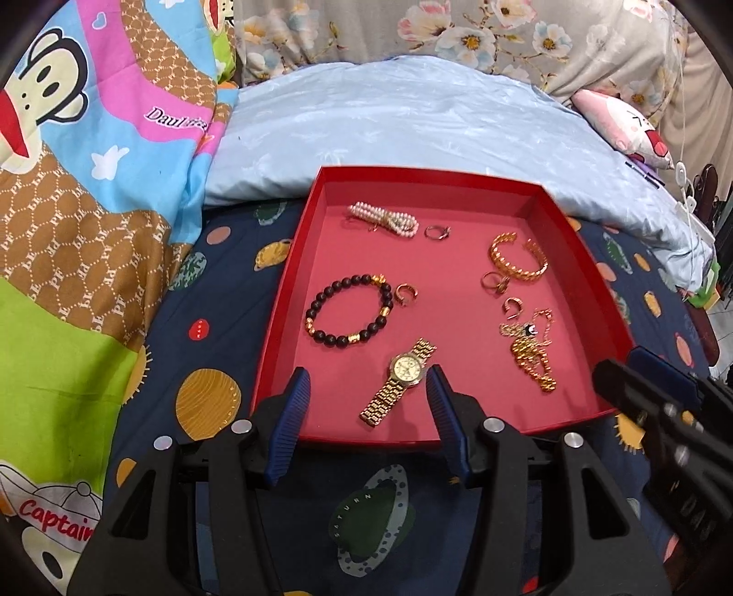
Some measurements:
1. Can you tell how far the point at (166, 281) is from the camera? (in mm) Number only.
227
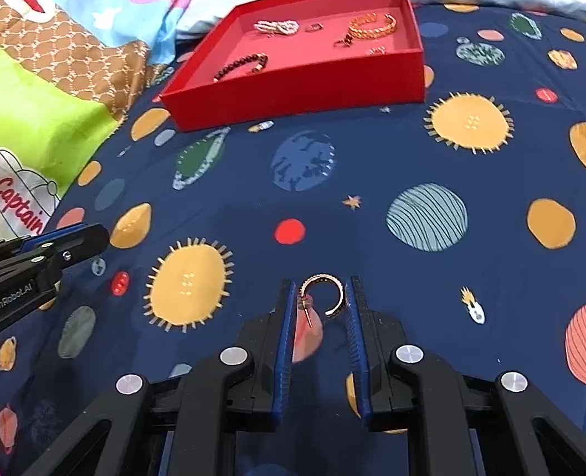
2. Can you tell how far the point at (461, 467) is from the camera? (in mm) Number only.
45
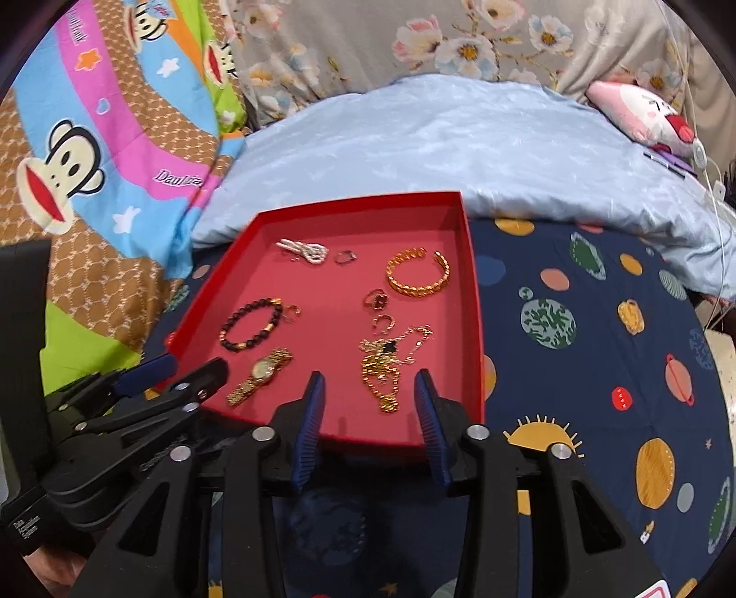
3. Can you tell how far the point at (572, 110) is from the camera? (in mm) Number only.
568
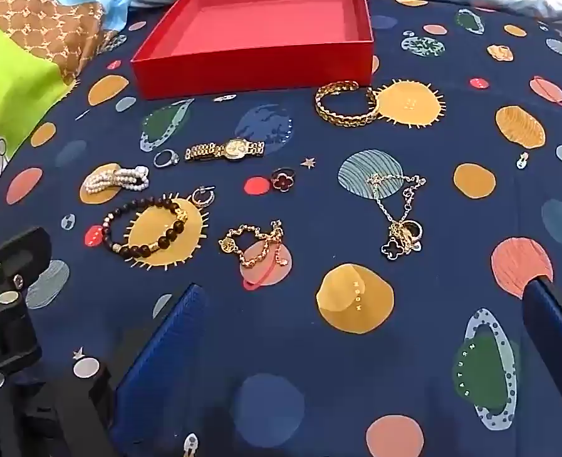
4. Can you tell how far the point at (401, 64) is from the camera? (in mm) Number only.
364
